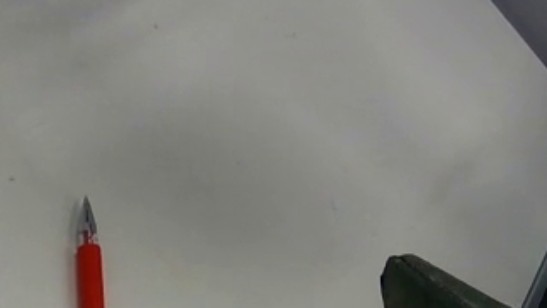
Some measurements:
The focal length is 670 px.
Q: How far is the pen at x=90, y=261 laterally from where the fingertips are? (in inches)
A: left: 1.8 in
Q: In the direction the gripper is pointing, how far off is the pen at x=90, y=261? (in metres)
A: approx. 0.077 m
